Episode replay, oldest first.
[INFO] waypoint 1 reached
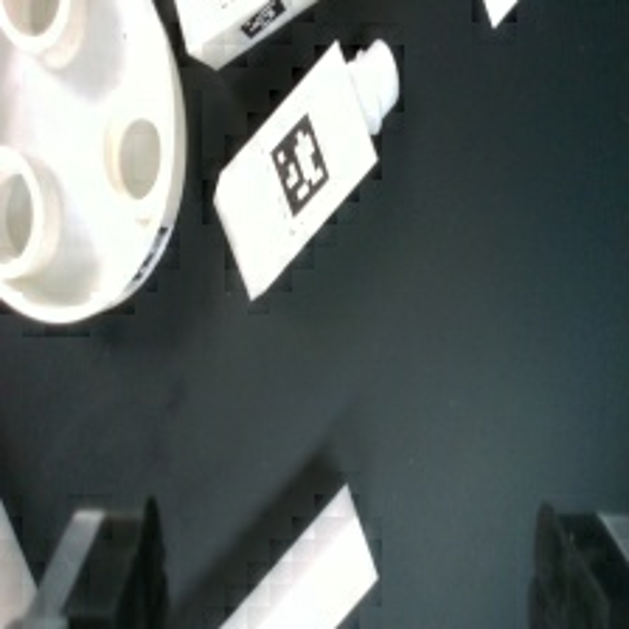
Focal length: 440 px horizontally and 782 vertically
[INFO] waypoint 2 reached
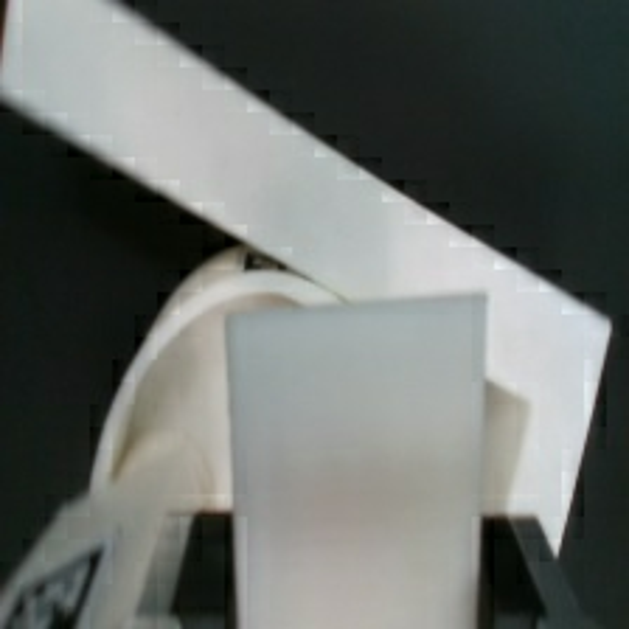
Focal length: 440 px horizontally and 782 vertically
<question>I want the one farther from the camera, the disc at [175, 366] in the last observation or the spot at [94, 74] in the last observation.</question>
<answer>The disc at [175, 366] in the last observation.</answer>
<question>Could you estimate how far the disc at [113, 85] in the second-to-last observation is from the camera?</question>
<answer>It's about 21.4 cm away.</answer>
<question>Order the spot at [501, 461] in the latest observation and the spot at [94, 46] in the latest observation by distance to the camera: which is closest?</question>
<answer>The spot at [94, 46] in the latest observation, it seems.</answer>
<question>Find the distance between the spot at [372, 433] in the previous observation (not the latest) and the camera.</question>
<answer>The camera is 24.6 cm from the spot at [372, 433] in the previous observation (not the latest).</answer>
